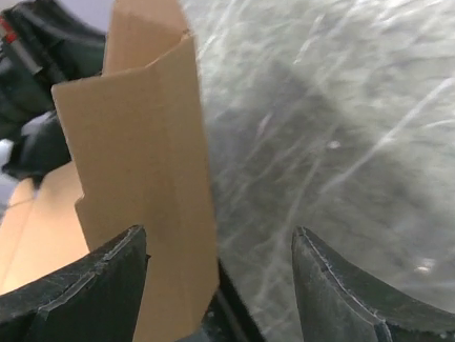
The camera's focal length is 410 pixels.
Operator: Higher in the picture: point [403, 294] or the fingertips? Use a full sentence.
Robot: In the picture, the fingertips appear higher than point [403, 294].
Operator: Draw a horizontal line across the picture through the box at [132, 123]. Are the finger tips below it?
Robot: Yes.
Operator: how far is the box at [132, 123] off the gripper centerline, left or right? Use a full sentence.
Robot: Seen from the wrist camera, the box at [132, 123] is offset from the fingertips by 1.3 in to the left.
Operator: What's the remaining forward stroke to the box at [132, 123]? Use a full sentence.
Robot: Moving straight along its axis, the tool tip reaches the level of the box at [132, 123] after 1.4 in.
